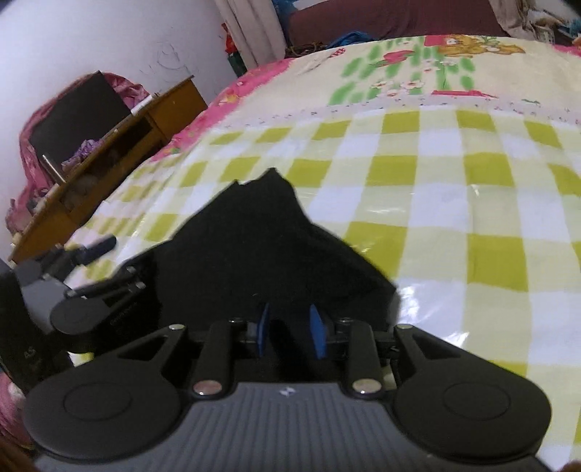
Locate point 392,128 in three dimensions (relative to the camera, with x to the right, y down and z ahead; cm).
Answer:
(14.2, -16.0, 32.7)

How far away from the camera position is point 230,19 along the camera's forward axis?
156.0 centimetres

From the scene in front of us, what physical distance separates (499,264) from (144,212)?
21.18 inches

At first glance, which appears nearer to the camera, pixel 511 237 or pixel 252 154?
pixel 511 237

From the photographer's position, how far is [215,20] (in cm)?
167.0

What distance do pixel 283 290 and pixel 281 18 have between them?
2262 millimetres

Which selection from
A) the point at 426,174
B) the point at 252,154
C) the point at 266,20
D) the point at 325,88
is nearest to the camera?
the point at 426,174

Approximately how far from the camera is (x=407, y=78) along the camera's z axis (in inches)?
16.59

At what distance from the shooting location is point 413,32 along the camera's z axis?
3.854 ft

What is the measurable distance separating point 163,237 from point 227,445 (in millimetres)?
372

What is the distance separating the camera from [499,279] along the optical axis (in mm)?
153

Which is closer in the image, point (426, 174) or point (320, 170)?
point (426, 174)

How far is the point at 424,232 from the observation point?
210 mm

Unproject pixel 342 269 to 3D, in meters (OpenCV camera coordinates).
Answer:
(0.034, 0.016, 0.170)

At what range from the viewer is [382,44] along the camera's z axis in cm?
69.1

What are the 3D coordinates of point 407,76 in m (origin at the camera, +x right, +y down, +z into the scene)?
(0.241, -0.341, 0.430)

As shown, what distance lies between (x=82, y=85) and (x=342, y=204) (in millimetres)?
1729

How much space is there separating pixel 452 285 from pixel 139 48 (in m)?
2.157

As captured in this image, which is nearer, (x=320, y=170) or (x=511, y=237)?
(x=511, y=237)

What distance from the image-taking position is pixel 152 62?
1420 millimetres

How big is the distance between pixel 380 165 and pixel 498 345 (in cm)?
22.8

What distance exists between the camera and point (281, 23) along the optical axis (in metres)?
1.574

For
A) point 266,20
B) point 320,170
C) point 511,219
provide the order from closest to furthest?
point 511,219, point 320,170, point 266,20
